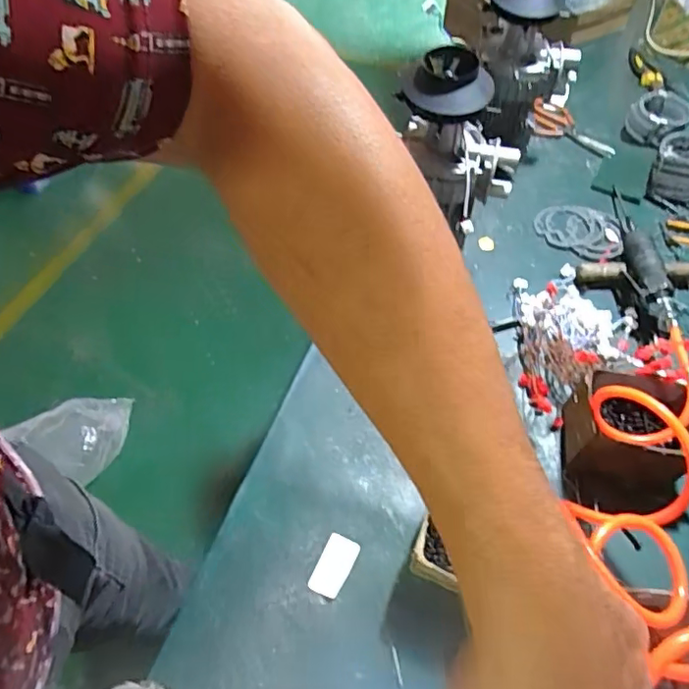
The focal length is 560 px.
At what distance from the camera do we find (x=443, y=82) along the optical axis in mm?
618

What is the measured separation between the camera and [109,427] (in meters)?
1.390

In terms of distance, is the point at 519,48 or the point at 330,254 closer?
the point at 330,254

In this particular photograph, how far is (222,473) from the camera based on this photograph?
4.834 ft

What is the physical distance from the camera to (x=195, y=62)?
19.4 cm

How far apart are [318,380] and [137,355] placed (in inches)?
41.54

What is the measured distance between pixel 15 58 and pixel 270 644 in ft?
2.031

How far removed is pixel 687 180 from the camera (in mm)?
950

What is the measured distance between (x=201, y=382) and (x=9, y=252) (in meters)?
0.741

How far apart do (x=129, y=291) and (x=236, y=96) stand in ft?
5.571

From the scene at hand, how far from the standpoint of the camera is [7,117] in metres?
0.173

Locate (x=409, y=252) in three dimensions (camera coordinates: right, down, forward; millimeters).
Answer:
(24, -33, 198)

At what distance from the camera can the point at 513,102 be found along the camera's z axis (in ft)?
2.892

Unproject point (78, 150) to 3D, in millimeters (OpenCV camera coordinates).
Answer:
(-90, -66, 192)

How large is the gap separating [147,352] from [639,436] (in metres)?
1.387

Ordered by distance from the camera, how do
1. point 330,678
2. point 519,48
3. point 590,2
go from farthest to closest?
point 590,2 > point 519,48 > point 330,678

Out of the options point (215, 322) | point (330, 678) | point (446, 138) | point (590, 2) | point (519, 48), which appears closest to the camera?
point (330, 678)

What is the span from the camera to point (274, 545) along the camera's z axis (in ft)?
2.219

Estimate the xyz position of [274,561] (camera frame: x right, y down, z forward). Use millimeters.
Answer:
(-79, 250, 668)

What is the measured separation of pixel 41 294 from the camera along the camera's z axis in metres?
1.744

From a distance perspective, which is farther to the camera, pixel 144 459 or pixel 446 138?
pixel 144 459

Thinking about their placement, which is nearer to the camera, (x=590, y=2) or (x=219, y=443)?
(x=590, y=2)

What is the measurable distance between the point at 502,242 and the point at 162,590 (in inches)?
32.03
